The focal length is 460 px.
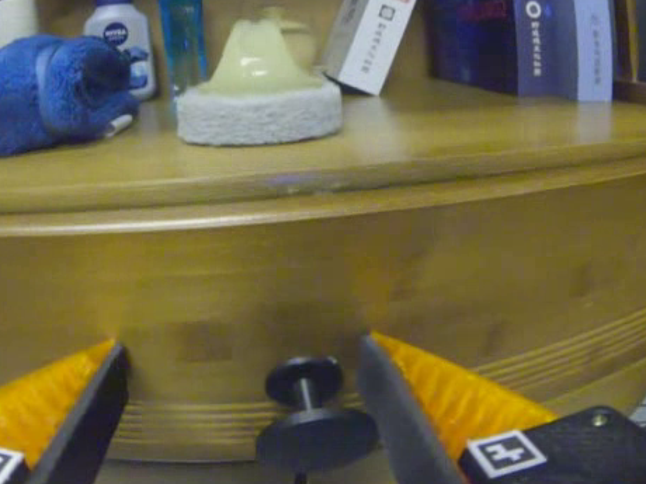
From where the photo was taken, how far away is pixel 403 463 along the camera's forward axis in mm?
102

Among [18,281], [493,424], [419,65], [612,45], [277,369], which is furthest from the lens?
[419,65]

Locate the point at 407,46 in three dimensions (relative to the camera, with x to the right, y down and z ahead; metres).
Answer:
(0.100, -0.236, 0.452)

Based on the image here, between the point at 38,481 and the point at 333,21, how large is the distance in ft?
1.62

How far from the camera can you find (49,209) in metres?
0.12

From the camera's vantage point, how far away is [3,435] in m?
0.08

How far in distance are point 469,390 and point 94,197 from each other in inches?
4.95

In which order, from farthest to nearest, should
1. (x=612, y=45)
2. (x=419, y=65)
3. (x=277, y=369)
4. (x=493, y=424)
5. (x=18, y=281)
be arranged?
(x=419, y=65) > (x=612, y=45) > (x=277, y=369) > (x=18, y=281) > (x=493, y=424)

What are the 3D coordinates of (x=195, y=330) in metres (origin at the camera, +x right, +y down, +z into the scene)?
(-0.039, 0.033, 0.139)

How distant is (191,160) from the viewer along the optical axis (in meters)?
0.15

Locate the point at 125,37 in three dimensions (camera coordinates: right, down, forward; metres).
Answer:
(-0.167, -0.202, 0.333)

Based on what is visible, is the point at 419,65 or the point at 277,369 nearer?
the point at 277,369

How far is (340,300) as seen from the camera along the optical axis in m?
0.14

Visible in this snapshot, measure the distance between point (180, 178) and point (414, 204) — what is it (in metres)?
0.07

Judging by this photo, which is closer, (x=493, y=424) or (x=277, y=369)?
(x=493, y=424)

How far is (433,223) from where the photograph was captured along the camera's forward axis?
0.14 metres

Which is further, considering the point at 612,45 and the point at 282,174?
the point at 612,45

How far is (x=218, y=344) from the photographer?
0.14 metres

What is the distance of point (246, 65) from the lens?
173mm

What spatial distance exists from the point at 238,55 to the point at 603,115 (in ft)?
0.66

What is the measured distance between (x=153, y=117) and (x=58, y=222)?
179mm

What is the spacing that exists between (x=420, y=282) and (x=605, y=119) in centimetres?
15.6

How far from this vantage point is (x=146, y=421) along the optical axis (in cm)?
15.4
